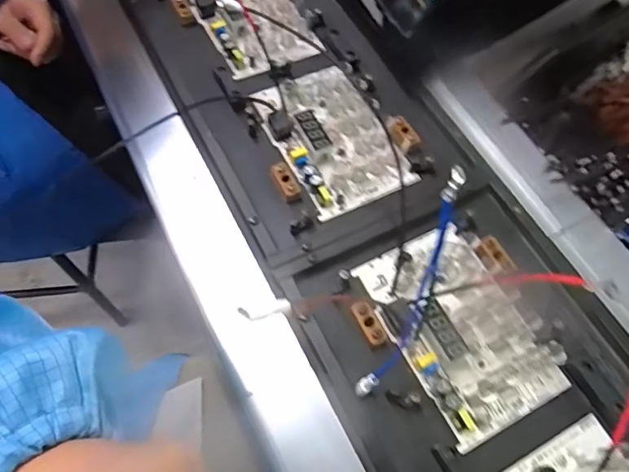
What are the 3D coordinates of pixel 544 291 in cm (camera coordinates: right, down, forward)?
(16.1, 3.9, 34.3)

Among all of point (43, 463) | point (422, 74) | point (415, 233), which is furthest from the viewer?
point (422, 74)

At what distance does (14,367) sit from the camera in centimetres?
20.8

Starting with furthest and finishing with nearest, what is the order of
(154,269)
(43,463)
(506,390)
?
(154,269) > (506,390) > (43,463)

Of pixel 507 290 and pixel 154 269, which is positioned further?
pixel 154 269

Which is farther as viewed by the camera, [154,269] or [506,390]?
[154,269]

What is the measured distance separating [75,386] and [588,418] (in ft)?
0.996

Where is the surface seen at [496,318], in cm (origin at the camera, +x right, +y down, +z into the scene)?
(12.3, 5.6, 33.2)

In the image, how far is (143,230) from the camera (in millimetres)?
734

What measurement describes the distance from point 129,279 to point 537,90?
0.954 metres

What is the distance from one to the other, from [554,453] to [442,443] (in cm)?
7.0

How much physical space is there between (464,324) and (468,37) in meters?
0.281

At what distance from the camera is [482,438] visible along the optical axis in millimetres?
306

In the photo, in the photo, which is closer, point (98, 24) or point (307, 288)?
point (307, 288)

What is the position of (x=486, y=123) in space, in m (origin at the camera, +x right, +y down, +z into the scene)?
(0.146, -0.096, 0.417)

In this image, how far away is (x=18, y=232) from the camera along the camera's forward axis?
636 millimetres

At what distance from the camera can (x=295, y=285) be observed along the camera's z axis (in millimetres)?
343

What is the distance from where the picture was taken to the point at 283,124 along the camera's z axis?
399 millimetres

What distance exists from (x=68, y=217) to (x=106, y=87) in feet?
0.720

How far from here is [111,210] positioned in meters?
0.668

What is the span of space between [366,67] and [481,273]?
0.712ft

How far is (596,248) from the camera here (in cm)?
36.9

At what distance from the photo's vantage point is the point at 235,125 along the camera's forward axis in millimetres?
405
